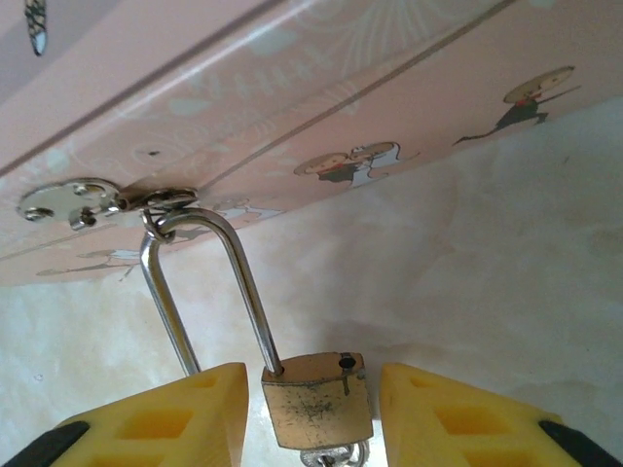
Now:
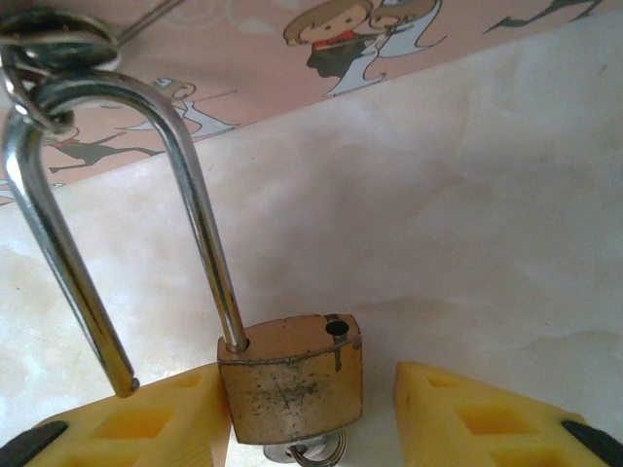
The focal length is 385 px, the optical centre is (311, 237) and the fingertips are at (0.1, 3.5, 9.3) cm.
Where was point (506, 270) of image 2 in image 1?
[493, 325]
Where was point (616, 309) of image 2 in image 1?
[592, 364]
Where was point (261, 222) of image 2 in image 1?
[305, 280]
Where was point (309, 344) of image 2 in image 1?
[324, 373]
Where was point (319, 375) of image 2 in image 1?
[332, 397]
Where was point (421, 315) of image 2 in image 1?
[424, 358]
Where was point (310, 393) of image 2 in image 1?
[326, 410]
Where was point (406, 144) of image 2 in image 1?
[409, 222]
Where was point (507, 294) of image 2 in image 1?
[495, 345]
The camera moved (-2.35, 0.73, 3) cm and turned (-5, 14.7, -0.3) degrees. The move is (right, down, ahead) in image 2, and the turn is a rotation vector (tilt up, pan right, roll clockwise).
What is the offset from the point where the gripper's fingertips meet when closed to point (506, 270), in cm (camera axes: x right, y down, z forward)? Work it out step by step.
Same point in image 1: (493, 325)
Lens distortion: small
Without the rotation = (493, 325) rotated by (5, -14.7, 0.3) degrees = (381, 285)
Disparity in x = 381 - 506 = -125 px
Pixels from centre = 381 - 311 = 70 px
Depth = (focal length · move right - pixels from centre · move ahead) / disparity = (385 · (-2.35) - 70 · 3) / (-125) = (-904.75 - 210) / (-125) = -1114.75 / (-125) = 8.9 cm
Right of the camera = (x - centre x) · depth / focal length = (506 - 311) · 8.9 / 385 = 4.5 cm
Down from the camera = (y - centre y) · depth / focal length = (270 - 237) · 8.9 / 385 = 0.8 cm
From the fingertips = (right, down, depth) - fingertips = (4.5, 0.8, 8.9) - (0.1, 3.5, 9.3) = (4.4, -2.7, -0.4) cm
Between the fingers? no
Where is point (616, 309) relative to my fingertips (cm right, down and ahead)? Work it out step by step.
Same point in image 1: (592, 364)
Lens distortion: small
Without the rotation = (592, 364) rotated by (5, -14.7, 0.3) degrees = (457, 315)
Disparity in x = 457 - 616 = -159 px
Pixels from centre = 457 - 311 = 146 px
Depth = (focal length · move right - pixels from centre · move ahead) / disparity = (385 · (-2.35) - 146 · 3) / (-159) = (-904.75 - 438) / (-159) = -1342.75 / (-159) = 8.4 cm
Right of the camera = (x - centre x) · depth / focal length = (616 - 311) · 8.4 / 385 = 6.7 cm
Down from the camera = (y - centre y) · depth / focal length = (309 - 237) · 8.4 / 385 = 1.6 cm
From the fingertips = (right, down, depth) - fingertips = (6.7, 1.6, 8.4) - (0.1, 3.5, 9.3) = (6.6, -1.9, -0.9) cm
Between the fingers? no
